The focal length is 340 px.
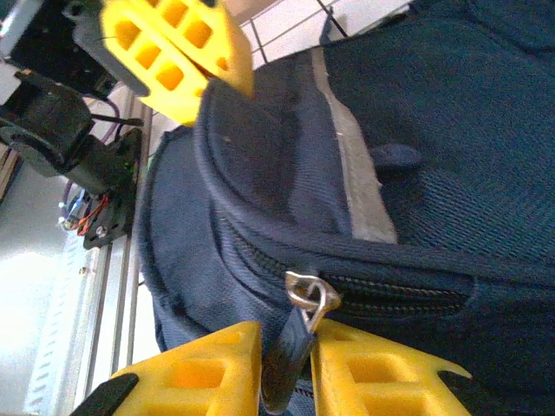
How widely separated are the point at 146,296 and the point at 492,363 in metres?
0.299

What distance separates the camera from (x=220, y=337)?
0.079m

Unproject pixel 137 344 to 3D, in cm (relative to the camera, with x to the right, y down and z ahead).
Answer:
(-12.4, 11.8, 30.2)

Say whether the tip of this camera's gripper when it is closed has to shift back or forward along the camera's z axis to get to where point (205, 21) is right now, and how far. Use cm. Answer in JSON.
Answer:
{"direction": "forward", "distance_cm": 4.4}

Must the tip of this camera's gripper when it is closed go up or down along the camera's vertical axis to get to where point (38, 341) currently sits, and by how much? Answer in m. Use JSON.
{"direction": "down", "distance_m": 0.108}

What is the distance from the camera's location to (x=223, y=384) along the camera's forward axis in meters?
0.061

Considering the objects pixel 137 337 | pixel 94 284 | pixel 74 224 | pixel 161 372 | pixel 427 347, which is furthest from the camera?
pixel 74 224

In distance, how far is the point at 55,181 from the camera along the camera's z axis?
57.7cm

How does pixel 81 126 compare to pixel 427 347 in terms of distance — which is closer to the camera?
pixel 427 347

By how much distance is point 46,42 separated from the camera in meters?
0.147

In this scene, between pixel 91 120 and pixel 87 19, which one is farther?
pixel 91 120

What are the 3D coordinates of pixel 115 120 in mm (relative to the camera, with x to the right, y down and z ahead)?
(-238, -135, 501)

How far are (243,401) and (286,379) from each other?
26 mm

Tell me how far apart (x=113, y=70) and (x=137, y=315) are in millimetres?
249

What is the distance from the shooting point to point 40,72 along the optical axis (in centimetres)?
15.3

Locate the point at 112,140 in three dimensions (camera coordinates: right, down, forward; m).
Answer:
(-0.263, -0.113, 0.544)

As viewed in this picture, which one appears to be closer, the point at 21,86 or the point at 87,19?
the point at 87,19

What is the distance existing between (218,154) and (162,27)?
7.2 centimetres

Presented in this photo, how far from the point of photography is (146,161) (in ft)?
1.510

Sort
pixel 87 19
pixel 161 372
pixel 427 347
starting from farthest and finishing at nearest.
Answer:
1. pixel 87 19
2. pixel 427 347
3. pixel 161 372

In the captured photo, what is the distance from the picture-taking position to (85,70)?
0.172 m

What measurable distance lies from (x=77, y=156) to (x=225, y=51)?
325 millimetres

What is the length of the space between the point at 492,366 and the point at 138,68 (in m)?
0.166

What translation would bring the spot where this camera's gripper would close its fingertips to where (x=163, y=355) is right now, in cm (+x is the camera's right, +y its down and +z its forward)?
(-2.6, -0.4, -2.2)

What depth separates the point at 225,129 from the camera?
11.0cm

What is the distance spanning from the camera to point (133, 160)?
458 millimetres

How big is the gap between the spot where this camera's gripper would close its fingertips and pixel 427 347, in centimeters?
4.6
